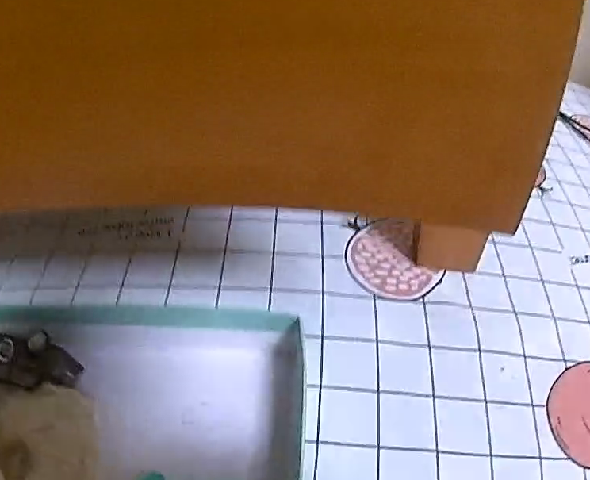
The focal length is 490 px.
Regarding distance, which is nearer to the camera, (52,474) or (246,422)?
(52,474)

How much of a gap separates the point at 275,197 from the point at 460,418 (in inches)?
6.23

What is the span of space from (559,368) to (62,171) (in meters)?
0.261

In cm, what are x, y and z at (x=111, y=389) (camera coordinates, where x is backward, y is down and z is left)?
(-22.1, 7.3, 9.1)

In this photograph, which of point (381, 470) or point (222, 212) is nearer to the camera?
point (381, 470)

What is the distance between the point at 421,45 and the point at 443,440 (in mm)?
181

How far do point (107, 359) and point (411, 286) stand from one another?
17.5 centimetres

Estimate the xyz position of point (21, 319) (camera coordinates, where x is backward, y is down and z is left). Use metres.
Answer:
(-0.229, 0.037, 0.146)

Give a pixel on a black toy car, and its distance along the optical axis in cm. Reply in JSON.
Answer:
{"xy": [18, 359], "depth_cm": 19.9}

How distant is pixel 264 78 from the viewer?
0.104 metres

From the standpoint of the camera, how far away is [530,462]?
204mm

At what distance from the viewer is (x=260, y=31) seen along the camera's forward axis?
9.6cm

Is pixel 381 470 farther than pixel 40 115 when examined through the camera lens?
Yes

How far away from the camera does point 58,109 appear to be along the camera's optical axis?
0.355 ft

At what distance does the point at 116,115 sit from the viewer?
0.362ft

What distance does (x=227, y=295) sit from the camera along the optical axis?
269 millimetres

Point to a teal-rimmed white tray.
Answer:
(291, 426)

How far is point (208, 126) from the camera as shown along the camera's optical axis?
113 mm

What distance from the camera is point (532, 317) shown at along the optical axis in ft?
0.878
